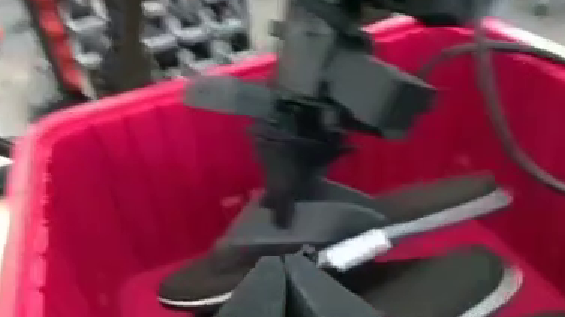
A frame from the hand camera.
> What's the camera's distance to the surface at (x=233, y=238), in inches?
approx. 15.1 inches
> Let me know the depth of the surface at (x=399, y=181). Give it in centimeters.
approx. 60.0 centimeters
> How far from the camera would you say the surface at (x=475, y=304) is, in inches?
approx. 12.0 inches
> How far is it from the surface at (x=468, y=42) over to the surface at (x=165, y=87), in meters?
approx. 0.296 meters
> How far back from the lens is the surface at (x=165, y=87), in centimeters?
approx. 46.1 centimeters
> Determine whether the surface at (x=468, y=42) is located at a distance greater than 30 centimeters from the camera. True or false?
true
